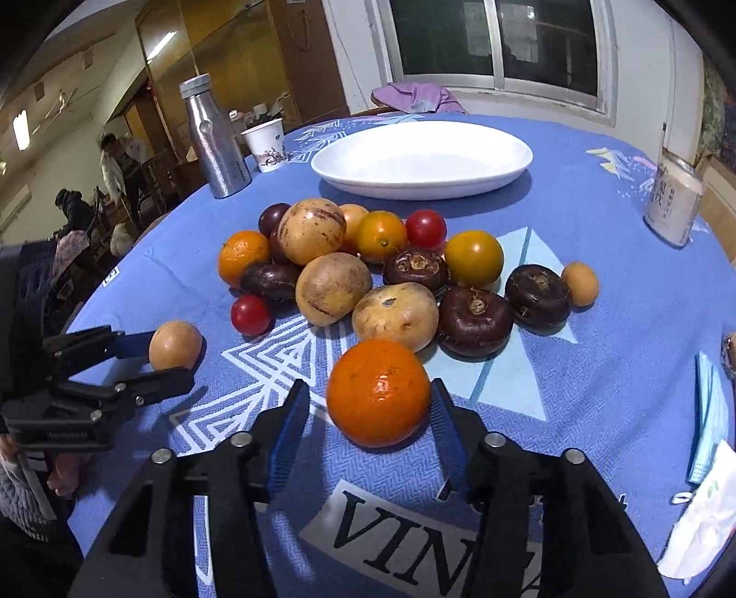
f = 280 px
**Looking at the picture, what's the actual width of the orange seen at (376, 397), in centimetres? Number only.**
4

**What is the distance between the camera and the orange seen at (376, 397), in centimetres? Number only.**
10

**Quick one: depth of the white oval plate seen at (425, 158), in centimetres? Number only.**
32

